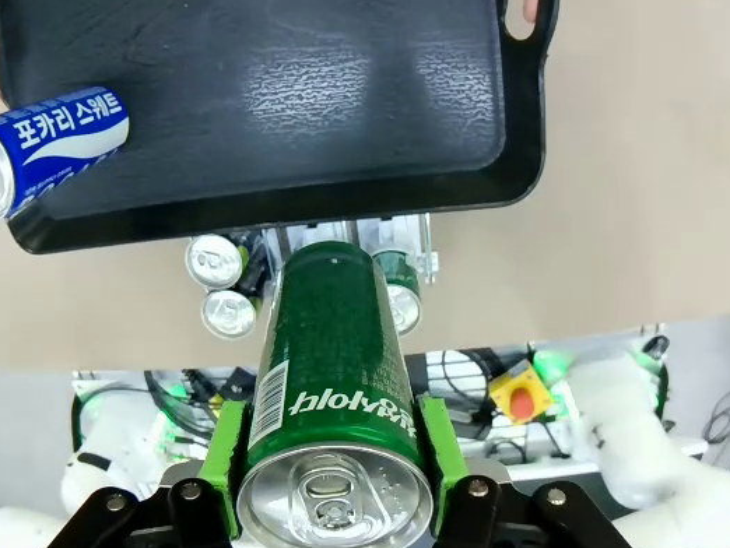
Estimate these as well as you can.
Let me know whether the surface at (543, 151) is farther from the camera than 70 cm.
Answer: No
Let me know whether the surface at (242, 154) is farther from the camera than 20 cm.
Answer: Yes
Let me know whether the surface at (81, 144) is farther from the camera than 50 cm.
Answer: No
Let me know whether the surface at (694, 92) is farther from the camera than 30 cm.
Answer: Yes
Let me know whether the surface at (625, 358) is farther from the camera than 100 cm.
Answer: No
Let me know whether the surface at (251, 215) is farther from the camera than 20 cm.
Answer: Yes
